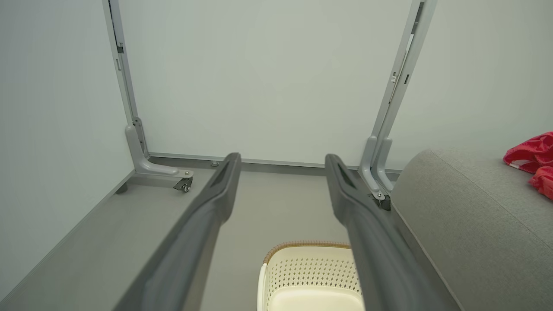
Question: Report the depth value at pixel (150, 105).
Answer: 31.1 inches.

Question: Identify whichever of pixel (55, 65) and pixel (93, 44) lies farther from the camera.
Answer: Pixel (93, 44).

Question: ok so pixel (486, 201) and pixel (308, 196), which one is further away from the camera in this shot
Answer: Pixel (308, 196).

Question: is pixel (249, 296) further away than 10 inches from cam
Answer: Yes.

